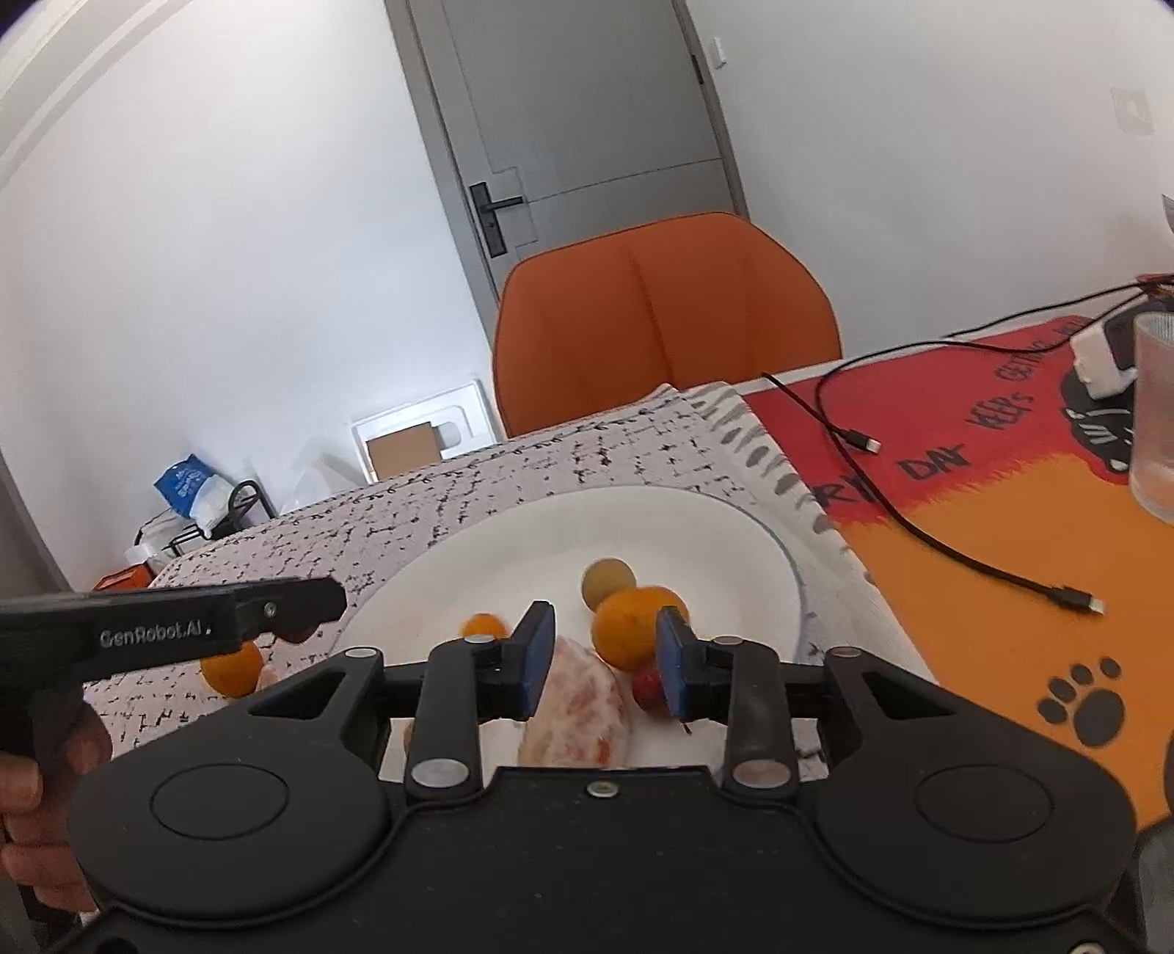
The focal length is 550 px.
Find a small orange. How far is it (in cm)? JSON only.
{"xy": [625, 617], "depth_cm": 20.1}
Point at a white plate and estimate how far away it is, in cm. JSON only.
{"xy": [687, 541], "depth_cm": 25.3}
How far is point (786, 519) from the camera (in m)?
0.274
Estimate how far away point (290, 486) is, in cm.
176.5
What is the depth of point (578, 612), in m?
0.258
